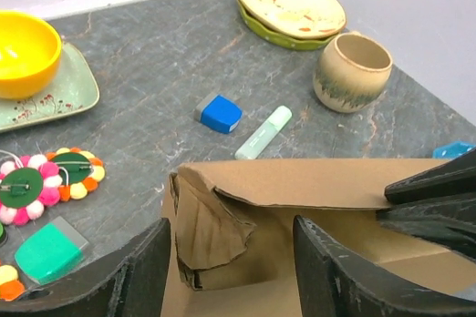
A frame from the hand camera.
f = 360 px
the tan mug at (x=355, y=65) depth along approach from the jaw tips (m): 0.330
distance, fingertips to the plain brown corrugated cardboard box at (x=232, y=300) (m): 0.036
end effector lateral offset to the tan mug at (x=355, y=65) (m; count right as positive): +0.157
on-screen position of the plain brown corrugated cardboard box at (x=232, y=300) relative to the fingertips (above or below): below
